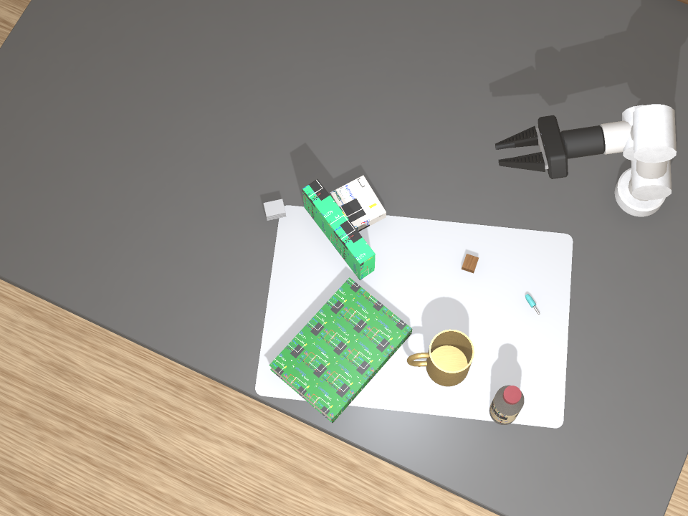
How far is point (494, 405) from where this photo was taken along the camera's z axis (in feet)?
6.738

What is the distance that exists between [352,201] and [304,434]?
811 millimetres

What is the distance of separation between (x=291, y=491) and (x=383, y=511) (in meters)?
0.219

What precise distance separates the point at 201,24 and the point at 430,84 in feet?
1.559

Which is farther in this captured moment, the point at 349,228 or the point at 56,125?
the point at 56,125

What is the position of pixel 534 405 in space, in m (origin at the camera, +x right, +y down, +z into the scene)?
(0.340, 0.262, 2.131)

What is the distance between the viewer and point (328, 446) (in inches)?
111.54

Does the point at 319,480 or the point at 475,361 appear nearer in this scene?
the point at 475,361

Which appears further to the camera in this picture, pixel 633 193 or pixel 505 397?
pixel 633 193

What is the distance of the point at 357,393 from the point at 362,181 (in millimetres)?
404

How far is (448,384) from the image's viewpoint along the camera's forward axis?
212.9 cm

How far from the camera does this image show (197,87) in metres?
2.352

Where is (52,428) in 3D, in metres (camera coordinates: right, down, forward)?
(-0.694, 0.407, 2.852)

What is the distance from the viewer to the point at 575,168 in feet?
7.505

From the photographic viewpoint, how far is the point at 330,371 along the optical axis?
2.120 m

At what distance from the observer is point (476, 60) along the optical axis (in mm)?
2367

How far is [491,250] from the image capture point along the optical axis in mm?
2231
